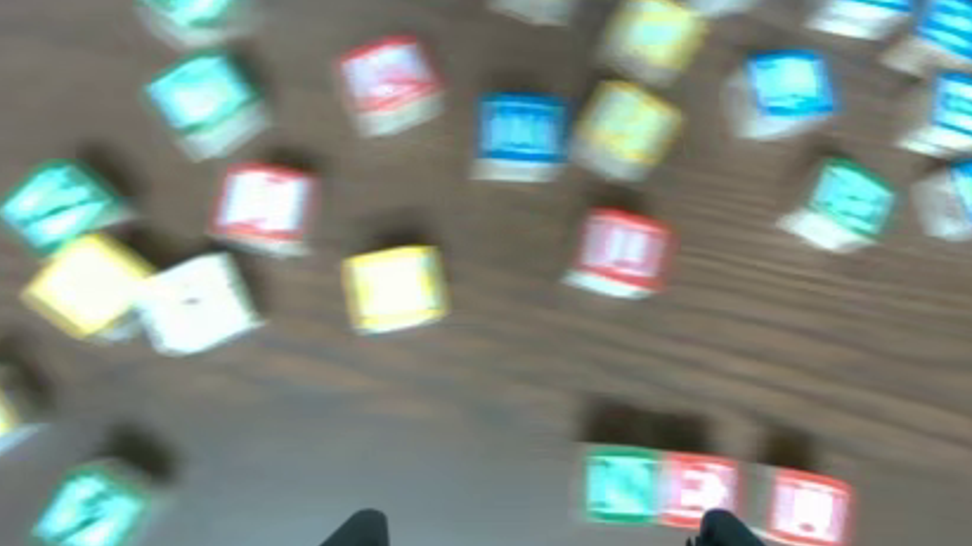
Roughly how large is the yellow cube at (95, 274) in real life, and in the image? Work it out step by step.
Physical span ≈ 3.7 cm
Endpoints: (59, 325), (118, 245)
Span in the image = √((118 - 59)² + (325 - 245)²) = 99 px
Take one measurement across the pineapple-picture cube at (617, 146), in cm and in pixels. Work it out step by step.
Physical span ≈ 4.3 cm
Endpoints: (603, 176), (645, 92)
Span in the image = √((645 - 603)² + (176 - 92)²) = 94 px
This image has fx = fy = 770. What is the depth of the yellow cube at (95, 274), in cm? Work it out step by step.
Depth = focal length × physical span / span in the image = 770 × 3.7 / 99 = 28.8 cm
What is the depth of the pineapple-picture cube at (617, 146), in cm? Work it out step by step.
Depth = focal length × physical span / span in the image = 770 × 4.3 / 94 = 35.2 cm
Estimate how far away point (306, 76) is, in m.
0.352
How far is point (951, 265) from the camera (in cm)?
38.8
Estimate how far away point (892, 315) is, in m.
0.379
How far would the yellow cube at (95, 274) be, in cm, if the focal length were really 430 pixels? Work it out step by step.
Depth = focal length × physical span / span in the image = 430 × 3.7 / 99 = 16.1 cm
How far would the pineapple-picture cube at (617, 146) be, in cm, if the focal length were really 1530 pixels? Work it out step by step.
Depth = focal length × physical span / span in the image = 1530 × 4.3 / 94 = 70.0 cm
